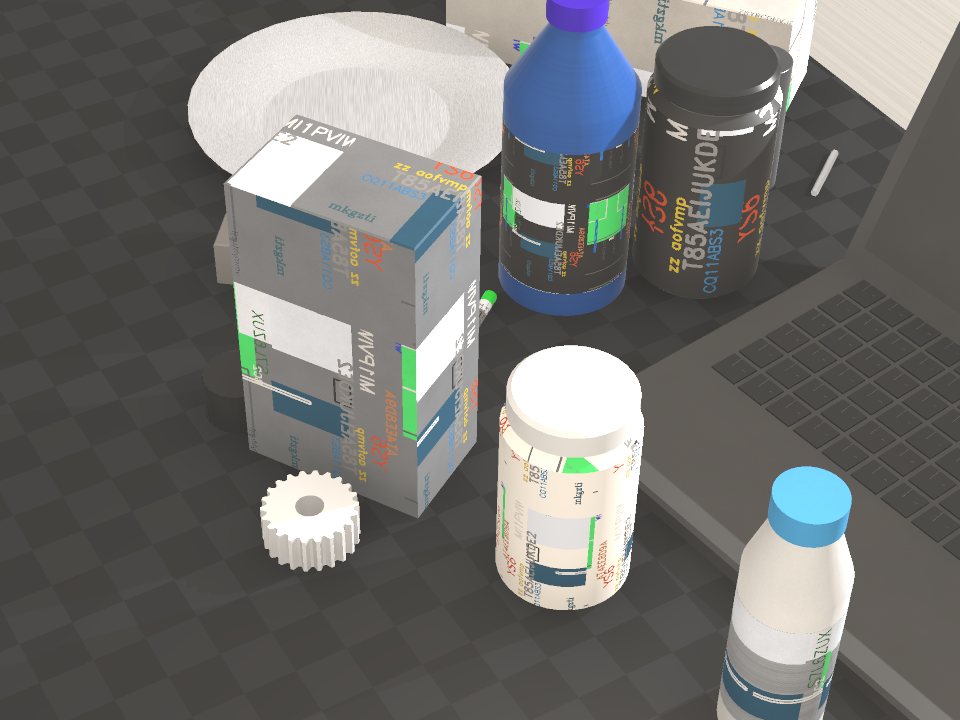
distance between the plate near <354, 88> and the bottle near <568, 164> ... 0.252 m
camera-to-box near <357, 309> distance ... 0.808 m
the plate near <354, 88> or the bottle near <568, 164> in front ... the bottle
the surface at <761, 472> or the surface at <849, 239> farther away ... the surface at <849, 239>
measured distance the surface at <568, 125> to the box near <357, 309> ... 0.164 m
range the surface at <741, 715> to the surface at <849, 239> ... 0.354 m
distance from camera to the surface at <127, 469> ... 0.899 m
